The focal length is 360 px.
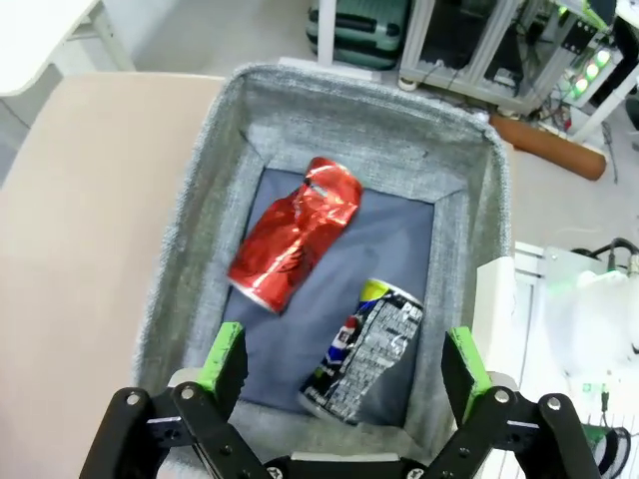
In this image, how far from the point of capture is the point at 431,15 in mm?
1089

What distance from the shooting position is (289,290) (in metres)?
0.27

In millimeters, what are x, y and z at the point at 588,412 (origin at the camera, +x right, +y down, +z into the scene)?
(395, 246, 384)

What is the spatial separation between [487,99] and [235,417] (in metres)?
1.50

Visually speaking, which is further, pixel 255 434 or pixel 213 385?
pixel 255 434

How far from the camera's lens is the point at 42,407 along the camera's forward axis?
0.26m

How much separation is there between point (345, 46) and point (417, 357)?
1337mm

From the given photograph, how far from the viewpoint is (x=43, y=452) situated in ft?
0.80

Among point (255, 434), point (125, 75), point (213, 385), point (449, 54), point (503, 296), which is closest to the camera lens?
point (213, 385)

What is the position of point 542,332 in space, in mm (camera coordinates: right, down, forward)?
(303, 119, 418)

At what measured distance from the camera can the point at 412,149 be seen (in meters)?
0.30

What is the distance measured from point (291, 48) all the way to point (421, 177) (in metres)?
1.34

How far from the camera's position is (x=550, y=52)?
104.2 centimetres

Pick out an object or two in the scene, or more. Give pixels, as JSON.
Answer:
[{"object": "grey woven-fabric CAN basket", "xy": [201, 210]}]

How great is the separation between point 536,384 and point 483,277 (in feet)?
0.92

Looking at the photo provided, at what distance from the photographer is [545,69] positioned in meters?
1.08

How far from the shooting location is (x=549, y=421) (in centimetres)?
7.6

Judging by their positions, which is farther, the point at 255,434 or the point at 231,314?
the point at 231,314
